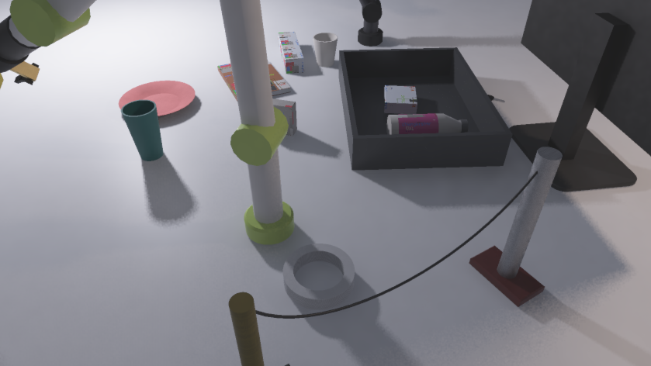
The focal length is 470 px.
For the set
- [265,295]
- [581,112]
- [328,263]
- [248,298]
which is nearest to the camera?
[248,298]

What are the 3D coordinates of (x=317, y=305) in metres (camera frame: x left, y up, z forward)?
(0.011, -0.173, 0.665)

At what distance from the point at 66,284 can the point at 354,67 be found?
2.688ft

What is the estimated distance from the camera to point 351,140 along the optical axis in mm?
903

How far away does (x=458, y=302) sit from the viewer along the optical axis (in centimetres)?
68.2

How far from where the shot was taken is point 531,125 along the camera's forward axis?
1031mm

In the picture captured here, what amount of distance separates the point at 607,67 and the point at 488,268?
1.363ft

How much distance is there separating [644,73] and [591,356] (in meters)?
0.444

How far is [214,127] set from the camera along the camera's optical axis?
3.436ft

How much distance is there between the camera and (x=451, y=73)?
1210 mm

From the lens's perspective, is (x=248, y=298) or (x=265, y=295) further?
(x=265, y=295)

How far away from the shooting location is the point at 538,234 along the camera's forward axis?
788mm

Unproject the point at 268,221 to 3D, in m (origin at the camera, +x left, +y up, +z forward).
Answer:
(0.093, -0.062, 0.756)

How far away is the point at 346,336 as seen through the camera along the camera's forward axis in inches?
25.14

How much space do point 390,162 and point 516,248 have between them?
321 millimetres

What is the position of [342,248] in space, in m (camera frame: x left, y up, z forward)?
(-0.027, -0.106, 0.764)

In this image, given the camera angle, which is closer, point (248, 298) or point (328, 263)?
point (248, 298)

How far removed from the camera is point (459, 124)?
974mm

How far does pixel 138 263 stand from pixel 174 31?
38.73 inches

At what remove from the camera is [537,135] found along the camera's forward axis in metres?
1.000

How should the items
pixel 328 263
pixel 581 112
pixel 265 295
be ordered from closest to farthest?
1. pixel 265 295
2. pixel 328 263
3. pixel 581 112

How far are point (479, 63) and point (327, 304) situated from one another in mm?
908
